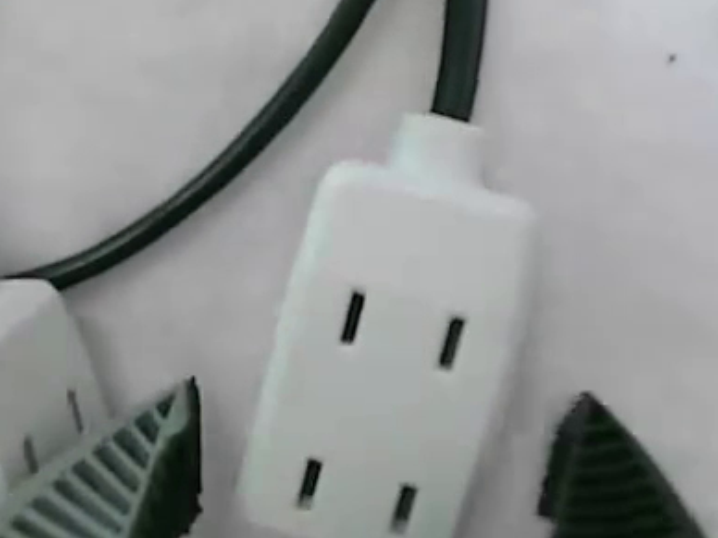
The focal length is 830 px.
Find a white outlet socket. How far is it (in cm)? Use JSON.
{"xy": [387, 378], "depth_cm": 9.9}
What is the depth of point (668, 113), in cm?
11.0
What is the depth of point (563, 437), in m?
0.116
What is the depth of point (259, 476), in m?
0.104
